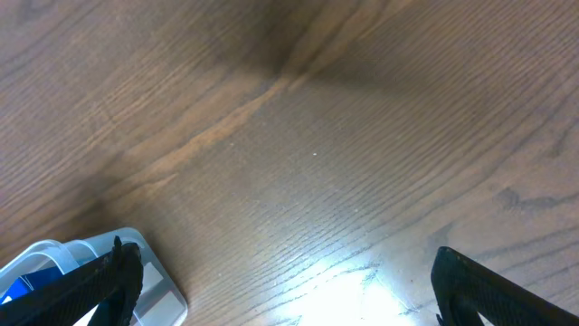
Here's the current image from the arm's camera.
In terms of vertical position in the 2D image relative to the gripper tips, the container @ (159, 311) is further down.
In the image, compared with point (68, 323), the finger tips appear higher.
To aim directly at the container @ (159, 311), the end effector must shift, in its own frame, down.
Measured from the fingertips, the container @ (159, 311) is 22.9 cm away.
